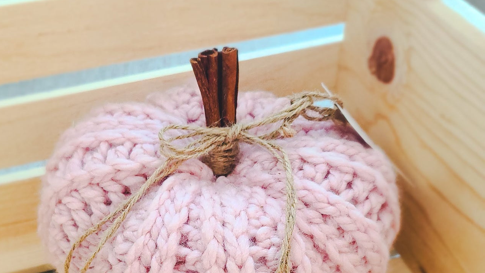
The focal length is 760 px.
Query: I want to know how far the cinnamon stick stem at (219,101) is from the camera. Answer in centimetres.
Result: Around 40.1cm.
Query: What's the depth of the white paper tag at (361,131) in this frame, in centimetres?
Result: Around 42.4cm.
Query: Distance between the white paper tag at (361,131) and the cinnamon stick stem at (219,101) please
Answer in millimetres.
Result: Around 84mm.
